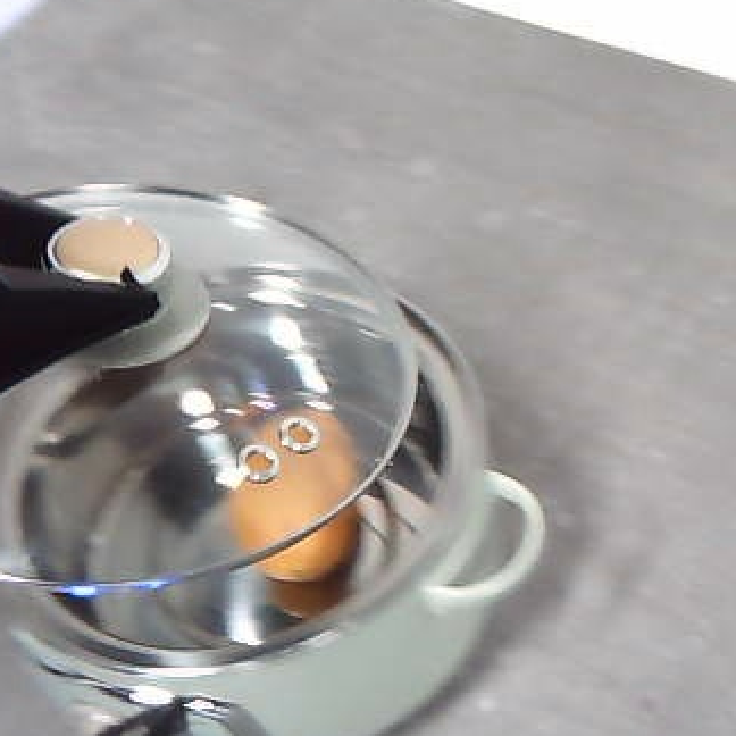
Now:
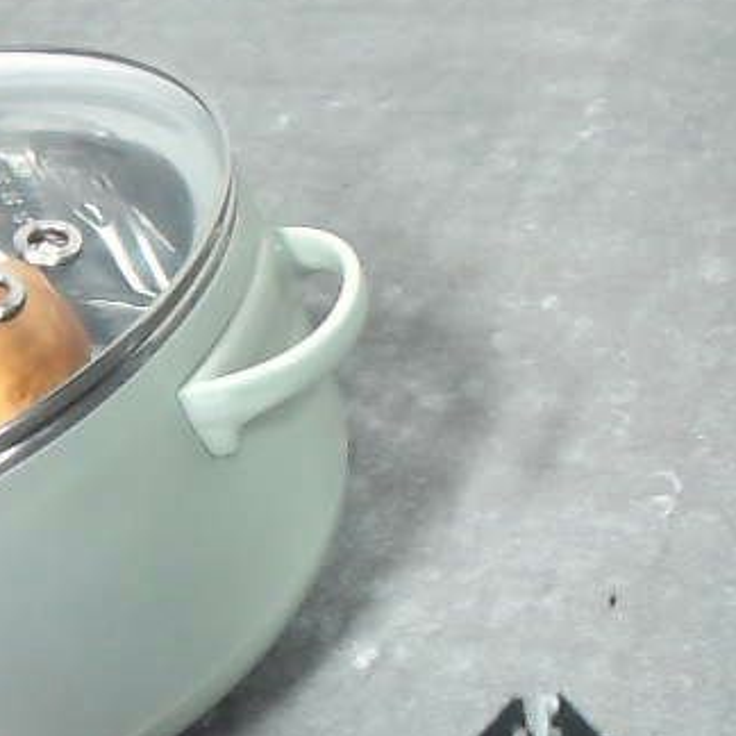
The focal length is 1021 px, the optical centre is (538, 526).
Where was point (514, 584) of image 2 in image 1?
[588, 677]
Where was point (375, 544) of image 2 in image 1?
[504, 623]
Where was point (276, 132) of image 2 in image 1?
[485, 230]
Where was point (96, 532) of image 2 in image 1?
[372, 656]
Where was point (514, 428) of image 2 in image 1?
[612, 557]
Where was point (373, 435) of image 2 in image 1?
hidden
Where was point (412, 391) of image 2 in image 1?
[550, 507]
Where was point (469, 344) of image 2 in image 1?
[594, 477]
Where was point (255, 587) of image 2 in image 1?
[438, 669]
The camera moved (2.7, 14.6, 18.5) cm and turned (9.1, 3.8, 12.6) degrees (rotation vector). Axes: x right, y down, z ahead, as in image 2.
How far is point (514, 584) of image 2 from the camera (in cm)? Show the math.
Same point in image 1: (588, 677)
Lens distortion: small
Corrected for the turn = (588, 677) rotated by (-9.1, -3.8, -12.6) degrees = (572, 839)
Disparity in y = 839 - 584 = 255 px
Pixels from centre = 839 - 526 = 313 px
Depth = (focal length × move down - pixels from centre × move ahead) / disparity = (1021 × 14.6 - 313 × 18.5) / 255 = (14906.6 - 5790.5) / 255 = 9116.1 / 255 = 35.7 cm
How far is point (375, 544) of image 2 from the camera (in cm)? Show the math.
Same point in image 1: (504, 623)
Lens distortion: small
Corrected for the turn = (504, 623) rotated by (-9.1, -3.8, -12.6) degrees = (475, 803)
Disparity in y = 803 - 544 = 259 px
Pixels from centre = 803 - 526 = 277 px
Depth = (focal length × move down - pixels from centre × move ahead) / disparity = (1021 × 14.6 - 277 × 18.5) / 259 = (14906.6 - 5124.5) / 259 = 9782.1 / 259 = 37.8 cm
